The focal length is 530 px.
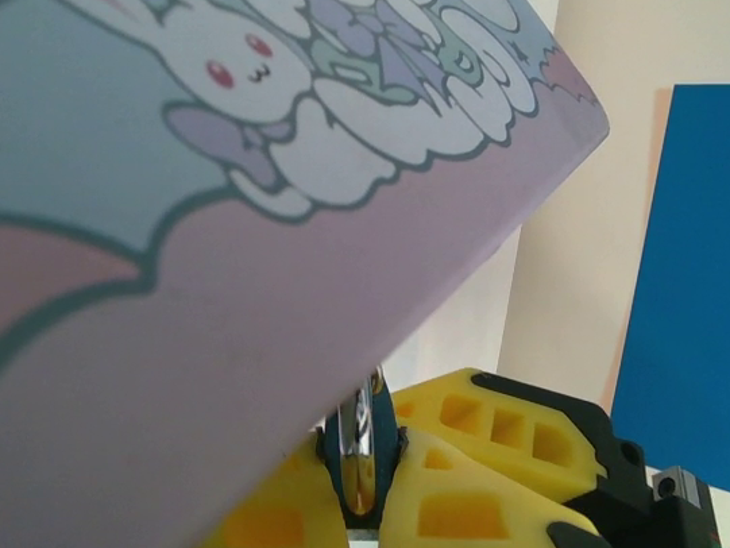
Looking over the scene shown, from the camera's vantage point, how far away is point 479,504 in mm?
70

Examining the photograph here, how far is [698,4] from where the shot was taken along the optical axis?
0.567 m

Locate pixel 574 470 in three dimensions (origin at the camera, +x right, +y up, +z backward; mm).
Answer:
(52, -49, -133)

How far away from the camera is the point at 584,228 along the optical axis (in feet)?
2.030

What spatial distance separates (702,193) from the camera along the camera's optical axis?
1.851ft

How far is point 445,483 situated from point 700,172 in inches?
24.29

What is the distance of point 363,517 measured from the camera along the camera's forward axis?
79 millimetres

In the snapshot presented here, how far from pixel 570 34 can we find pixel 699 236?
0.906ft

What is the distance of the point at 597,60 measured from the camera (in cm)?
61.2

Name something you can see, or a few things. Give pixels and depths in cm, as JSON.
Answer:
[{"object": "padlock", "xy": [387, 436], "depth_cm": 8.6}]

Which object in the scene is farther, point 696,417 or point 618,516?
point 696,417

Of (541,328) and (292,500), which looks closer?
(292,500)

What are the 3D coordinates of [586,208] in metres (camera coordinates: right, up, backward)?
(0.257, 0.076, -0.618)

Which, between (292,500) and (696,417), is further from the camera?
(696,417)

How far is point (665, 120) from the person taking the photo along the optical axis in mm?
581

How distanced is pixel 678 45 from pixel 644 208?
17.9 cm

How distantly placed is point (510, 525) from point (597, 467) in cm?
8.7

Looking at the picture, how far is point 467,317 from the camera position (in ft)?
1.619
